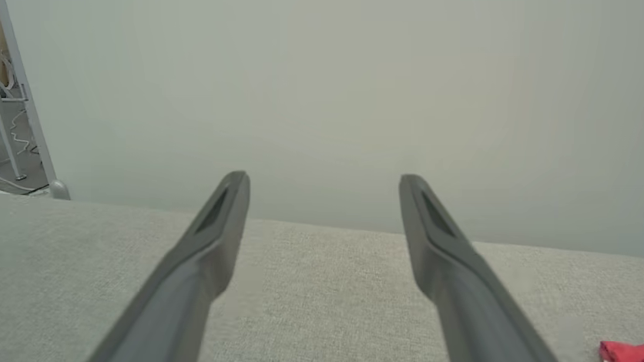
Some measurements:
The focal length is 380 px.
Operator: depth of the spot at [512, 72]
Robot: About 19.8in.
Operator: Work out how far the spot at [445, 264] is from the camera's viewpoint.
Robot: About 3.2in.
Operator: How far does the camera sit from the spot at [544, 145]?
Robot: About 21.3in.
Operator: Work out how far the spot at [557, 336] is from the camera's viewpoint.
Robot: About 12.2in.
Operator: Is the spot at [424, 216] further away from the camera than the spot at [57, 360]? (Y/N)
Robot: N.
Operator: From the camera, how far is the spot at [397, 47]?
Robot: About 20.4in.
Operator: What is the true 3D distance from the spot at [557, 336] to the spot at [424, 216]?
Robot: About 11.5in.
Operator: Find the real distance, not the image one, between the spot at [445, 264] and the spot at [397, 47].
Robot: About 19.2in.
